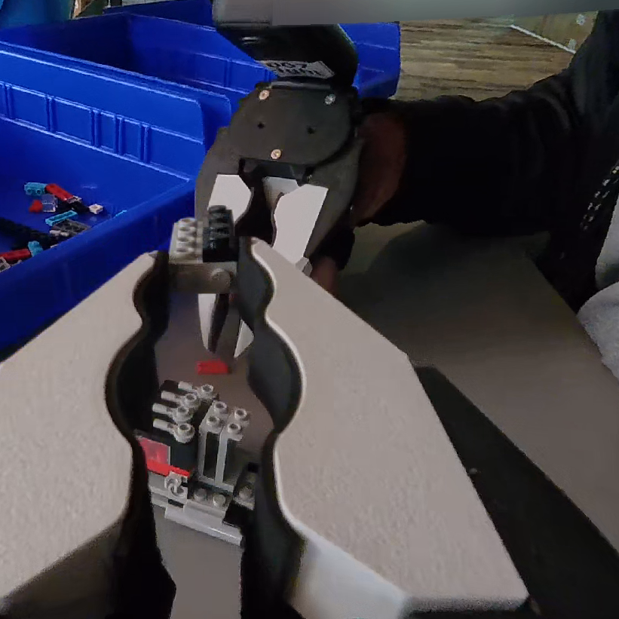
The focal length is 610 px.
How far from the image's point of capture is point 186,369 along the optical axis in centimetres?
32.2

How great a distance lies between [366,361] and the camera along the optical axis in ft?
0.327

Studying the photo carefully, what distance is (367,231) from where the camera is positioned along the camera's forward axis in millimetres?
504

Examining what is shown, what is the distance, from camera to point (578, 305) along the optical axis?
45.1cm

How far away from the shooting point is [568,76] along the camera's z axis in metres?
0.494

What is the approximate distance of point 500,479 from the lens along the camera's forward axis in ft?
0.271

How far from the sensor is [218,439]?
0.221 m

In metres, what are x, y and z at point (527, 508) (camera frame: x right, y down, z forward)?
(0.025, 0.024, 0.079)

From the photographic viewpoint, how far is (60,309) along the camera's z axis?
1.028ft

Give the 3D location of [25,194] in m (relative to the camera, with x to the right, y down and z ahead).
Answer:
(-0.236, -0.093, 0.462)

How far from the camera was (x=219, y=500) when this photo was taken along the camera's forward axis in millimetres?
231

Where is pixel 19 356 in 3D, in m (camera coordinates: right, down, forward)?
(-0.047, 0.008, 0.091)
